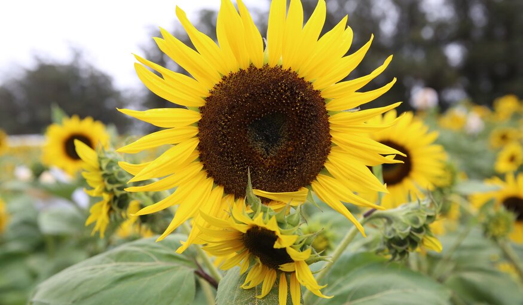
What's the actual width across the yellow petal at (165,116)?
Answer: 16 mm
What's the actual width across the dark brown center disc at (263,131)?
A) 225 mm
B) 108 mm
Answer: B)
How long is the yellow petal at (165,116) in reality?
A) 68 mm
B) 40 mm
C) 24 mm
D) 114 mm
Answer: A)
